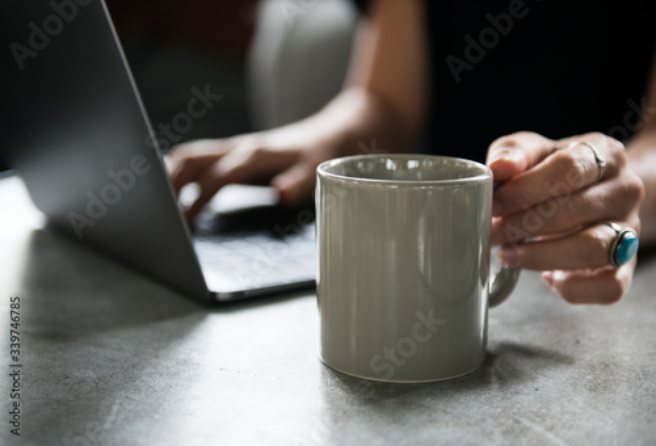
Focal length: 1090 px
Could a parallel gripper set to 3 centimetres close around the silver ring at (622, 244)?
Yes
What's the minimum gripper opening that fits around the coffee mug at (406, 265)? I need it in cm. Leave out the unit.
8.9
depth of the mug rim at (403, 156)
I need it in cm. Leave out the unit.
55.1
Could you tell me how long the mug rim at (403, 156) is in the real world? I need it in cm. Leave out the unit.
8.3
Who's closer to the camera, the silver ring at (622, 244) or the coffee mug at (406, 265)?
coffee mug
